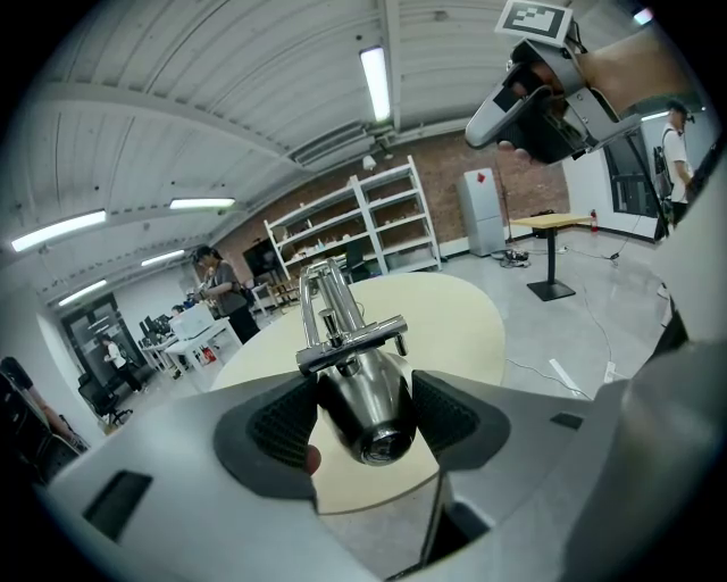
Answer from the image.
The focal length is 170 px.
**From the camera's point of view, which is nearer: the point at (289, 233) or the point at (376, 231)? Answer in JSON.**
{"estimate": "point at (376, 231)"}

**Quick one: depth of the point at (231, 302) in centimetres? Answer in JSON.**
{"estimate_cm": 163}

**Distance of the point at (384, 294) from camera < 45cm? Answer in JSON.**
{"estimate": false}

